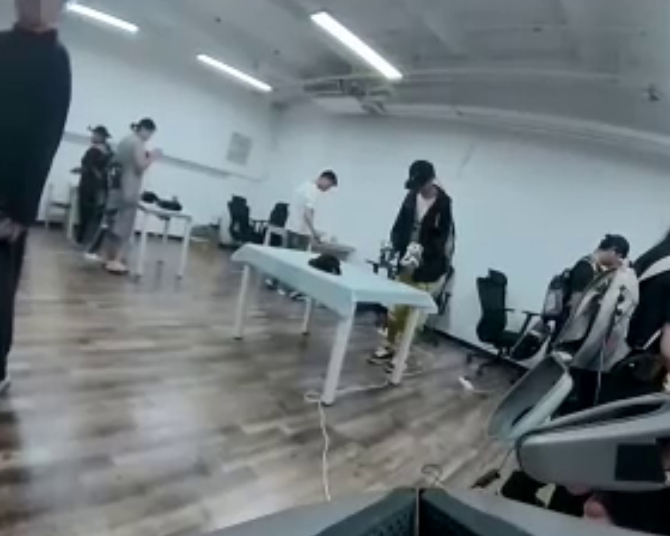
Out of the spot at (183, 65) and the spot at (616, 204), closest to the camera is the spot at (616, 204).
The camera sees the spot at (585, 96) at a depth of 3.28 m.
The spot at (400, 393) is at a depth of 2.55 m.
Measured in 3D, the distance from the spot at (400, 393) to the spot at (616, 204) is 3.06 m.
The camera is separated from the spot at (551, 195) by 3.65 m.
